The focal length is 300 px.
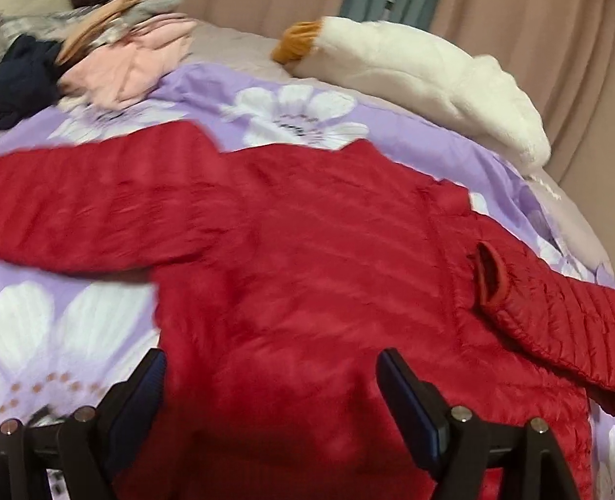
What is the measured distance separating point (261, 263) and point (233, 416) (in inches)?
3.68

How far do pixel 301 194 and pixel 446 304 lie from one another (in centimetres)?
14.7

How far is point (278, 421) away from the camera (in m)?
0.122

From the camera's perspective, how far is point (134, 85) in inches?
15.85

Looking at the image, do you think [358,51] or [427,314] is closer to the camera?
[427,314]

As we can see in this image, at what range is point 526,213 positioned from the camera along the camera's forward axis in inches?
17.10

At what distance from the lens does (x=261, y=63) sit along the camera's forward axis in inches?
22.11

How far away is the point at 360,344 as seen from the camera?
0.158 m

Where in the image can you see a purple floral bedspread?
(33,324)

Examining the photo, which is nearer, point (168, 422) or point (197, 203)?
point (168, 422)

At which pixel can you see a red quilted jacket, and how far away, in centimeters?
[301,266], 19.0 centimeters

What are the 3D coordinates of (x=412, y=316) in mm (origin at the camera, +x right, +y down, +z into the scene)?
(71, 43, 188)

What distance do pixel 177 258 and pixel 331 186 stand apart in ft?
0.506

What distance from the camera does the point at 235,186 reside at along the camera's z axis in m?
0.227

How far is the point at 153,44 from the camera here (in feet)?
1.351

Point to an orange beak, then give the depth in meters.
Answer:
(297, 41), 0.484 meters

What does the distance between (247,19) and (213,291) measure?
129.8cm

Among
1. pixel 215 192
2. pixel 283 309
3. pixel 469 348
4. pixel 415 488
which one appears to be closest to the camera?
pixel 415 488

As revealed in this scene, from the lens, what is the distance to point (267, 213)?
220 mm

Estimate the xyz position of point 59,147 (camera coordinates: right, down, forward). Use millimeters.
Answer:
(-246, -112, 213)
